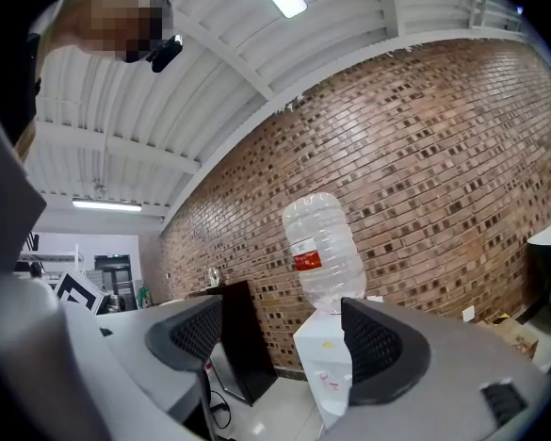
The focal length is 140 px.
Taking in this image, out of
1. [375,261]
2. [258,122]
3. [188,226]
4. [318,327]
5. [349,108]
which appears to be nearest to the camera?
[318,327]

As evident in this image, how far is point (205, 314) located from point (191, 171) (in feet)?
8.010

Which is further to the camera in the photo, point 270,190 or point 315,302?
point 270,190

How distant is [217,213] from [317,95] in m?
1.558

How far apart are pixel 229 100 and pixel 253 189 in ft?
3.786

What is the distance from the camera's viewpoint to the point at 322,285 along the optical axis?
1.365 ft

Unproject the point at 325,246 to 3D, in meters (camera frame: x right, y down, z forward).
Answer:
(0.156, 0.081, 0.425)

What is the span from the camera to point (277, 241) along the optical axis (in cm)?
109.6

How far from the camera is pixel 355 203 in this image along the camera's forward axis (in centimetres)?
80.0

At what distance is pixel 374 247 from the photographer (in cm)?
71.7

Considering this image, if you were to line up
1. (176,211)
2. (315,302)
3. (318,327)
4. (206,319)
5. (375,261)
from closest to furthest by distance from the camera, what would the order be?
(206,319), (318,327), (315,302), (375,261), (176,211)

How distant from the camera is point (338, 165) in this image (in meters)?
0.872

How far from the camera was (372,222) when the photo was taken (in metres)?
0.736

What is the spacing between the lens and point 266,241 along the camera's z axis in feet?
3.788

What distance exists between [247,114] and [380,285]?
220.3cm

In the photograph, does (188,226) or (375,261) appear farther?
(188,226)

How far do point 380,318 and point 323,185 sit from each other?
963 millimetres

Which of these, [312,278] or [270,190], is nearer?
[312,278]

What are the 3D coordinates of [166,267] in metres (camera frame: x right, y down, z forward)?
(-2.473, 1.028, 2.680)

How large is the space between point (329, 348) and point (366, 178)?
887mm

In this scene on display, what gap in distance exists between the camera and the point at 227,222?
4.782 feet

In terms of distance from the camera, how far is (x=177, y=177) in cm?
219.6

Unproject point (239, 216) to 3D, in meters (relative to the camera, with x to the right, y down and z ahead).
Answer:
(-0.347, -0.042, 1.357)
